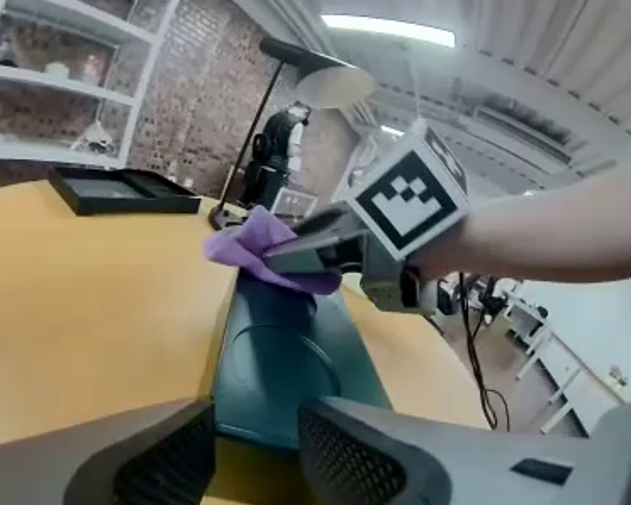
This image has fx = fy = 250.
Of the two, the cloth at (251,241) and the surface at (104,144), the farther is the surface at (104,144).
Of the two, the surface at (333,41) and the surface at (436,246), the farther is the surface at (333,41).
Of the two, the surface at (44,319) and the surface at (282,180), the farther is the surface at (282,180).
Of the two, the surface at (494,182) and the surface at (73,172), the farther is the surface at (494,182).
